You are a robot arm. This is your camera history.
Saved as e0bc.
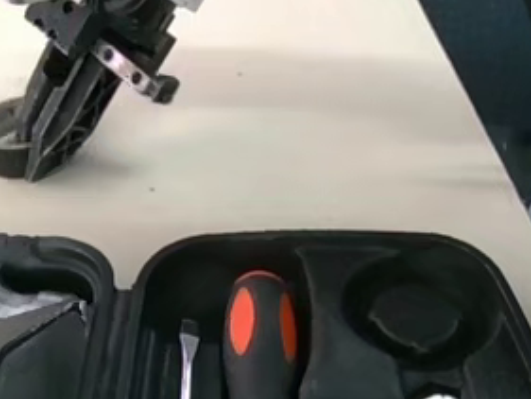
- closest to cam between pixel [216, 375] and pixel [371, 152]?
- Pixel [216, 375]
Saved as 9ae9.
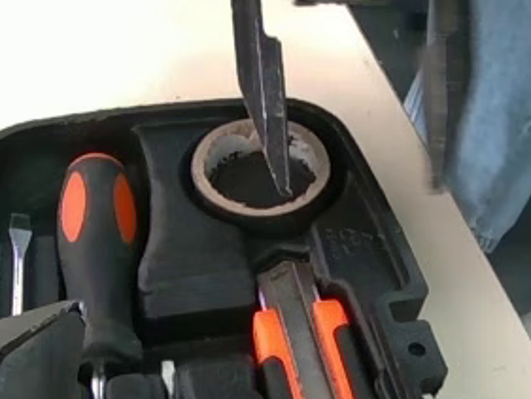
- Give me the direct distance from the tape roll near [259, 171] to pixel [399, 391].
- 10.4 cm
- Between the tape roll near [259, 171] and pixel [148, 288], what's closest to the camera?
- Pixel [148, 288]
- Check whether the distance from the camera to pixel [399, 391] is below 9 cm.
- No
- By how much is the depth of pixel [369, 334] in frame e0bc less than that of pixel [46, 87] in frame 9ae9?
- 6.4 cm
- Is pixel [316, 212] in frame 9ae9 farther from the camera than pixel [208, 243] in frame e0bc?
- No
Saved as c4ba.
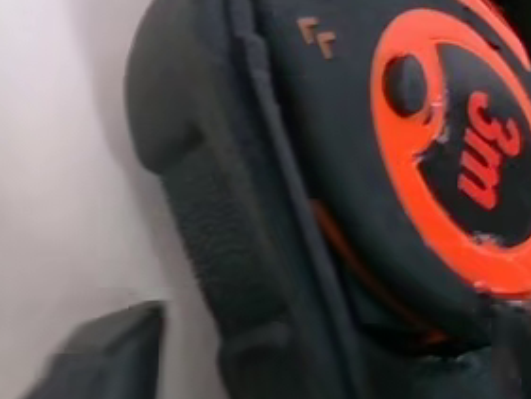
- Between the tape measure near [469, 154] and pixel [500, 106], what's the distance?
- 1.3 cm
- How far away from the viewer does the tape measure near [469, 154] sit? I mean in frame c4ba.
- 11.4 cm
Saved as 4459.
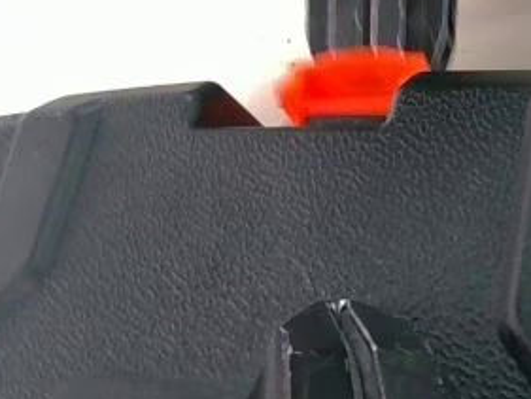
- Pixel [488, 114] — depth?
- 11.9 cm
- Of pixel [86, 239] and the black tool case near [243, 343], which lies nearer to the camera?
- The black tool case near [243, 343]
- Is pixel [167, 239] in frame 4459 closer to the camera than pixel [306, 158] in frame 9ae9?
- Yes
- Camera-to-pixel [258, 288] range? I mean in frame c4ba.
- 9.6 cm
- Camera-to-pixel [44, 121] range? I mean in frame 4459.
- 16.2 cm
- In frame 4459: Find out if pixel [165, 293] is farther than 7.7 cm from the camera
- Yes
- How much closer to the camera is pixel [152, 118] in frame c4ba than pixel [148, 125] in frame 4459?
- 4.0 cm
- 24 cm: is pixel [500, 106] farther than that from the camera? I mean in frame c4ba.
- No
